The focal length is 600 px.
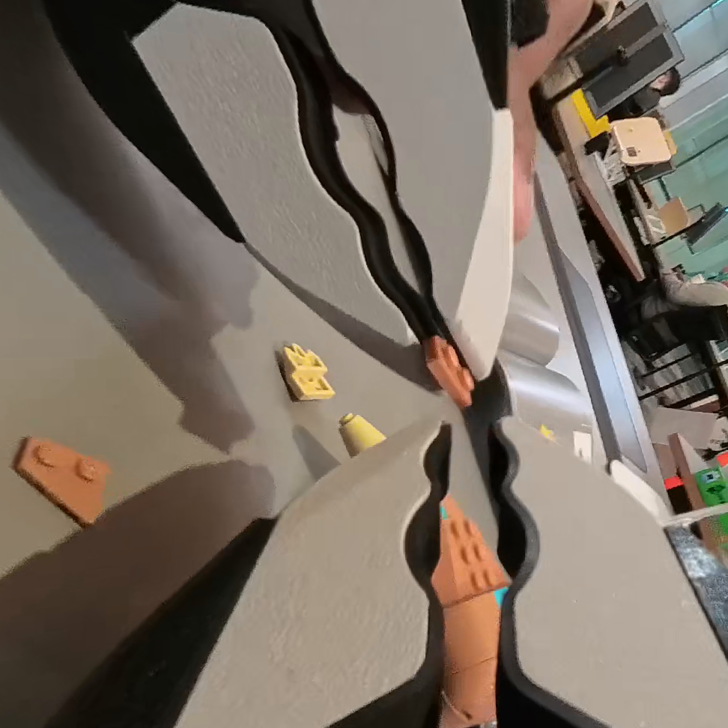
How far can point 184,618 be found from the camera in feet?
0.26

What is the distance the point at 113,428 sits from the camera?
157 millimetres

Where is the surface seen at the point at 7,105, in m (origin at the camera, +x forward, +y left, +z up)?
(0.184, 0.085, 0.061)

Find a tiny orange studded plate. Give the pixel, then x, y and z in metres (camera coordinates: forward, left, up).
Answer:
(449, 359), at (0.129, -0.020, 0.000)

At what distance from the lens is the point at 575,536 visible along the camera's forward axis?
86mm

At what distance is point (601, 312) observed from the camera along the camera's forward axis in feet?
2.33

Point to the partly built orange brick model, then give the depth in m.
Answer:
(466,592), 0.157 m

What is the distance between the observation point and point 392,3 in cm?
12.3

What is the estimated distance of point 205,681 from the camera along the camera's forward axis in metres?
0.07

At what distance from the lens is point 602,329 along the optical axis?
0.67 m

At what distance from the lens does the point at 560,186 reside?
840mm

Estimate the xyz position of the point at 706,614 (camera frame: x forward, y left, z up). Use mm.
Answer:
(69, -46, -33)

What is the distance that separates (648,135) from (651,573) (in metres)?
3.36
